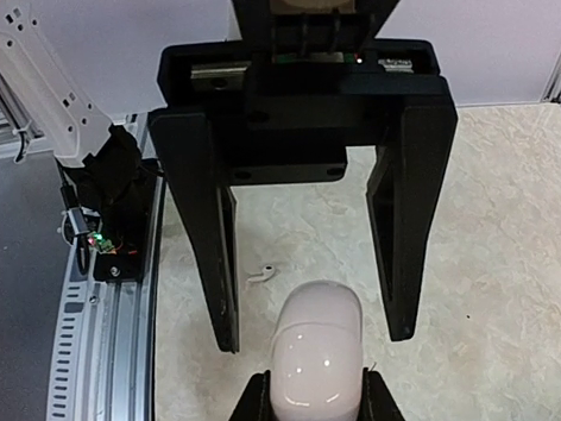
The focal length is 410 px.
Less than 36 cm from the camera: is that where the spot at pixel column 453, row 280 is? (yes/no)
no
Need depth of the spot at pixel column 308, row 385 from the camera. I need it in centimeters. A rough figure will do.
roughly 8 cm
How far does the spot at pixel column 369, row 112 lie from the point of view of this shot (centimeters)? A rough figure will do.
roughly 13 cm
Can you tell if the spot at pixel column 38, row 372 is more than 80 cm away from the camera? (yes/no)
no
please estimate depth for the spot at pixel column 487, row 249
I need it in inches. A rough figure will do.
roughly 19 in
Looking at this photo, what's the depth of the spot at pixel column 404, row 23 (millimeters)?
roughly 546 mm
